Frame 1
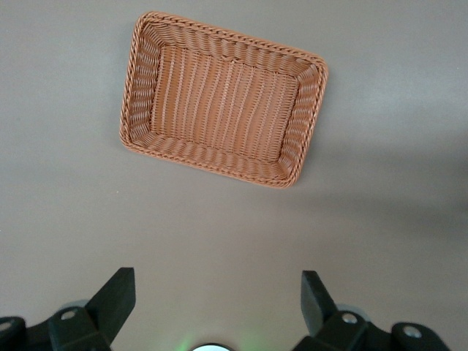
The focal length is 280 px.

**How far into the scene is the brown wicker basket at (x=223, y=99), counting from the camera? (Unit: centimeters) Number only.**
55.9

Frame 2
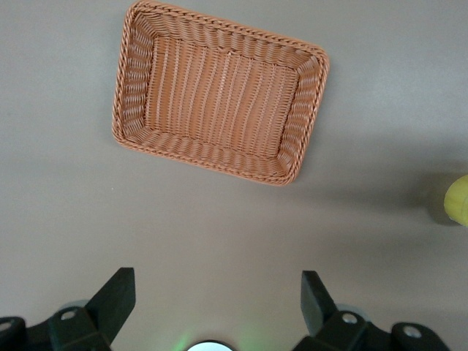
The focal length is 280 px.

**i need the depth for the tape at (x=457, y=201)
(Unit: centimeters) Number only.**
53.7

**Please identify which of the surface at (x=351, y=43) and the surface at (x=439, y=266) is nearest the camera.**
surface at (x=351, y=43)

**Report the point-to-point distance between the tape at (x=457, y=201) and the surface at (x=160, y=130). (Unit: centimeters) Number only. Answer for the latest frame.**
59.0

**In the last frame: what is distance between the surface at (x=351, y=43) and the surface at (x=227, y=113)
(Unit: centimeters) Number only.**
25.6

